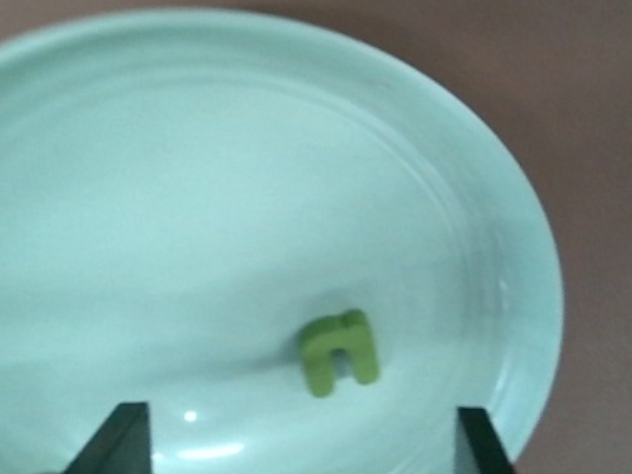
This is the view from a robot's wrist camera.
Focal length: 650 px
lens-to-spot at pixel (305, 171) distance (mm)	174
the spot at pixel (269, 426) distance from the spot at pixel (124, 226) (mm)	82
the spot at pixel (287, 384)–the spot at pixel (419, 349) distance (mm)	43
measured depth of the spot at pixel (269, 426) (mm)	213
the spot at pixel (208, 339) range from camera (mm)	196
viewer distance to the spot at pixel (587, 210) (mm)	196
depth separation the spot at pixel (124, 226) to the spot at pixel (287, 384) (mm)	30
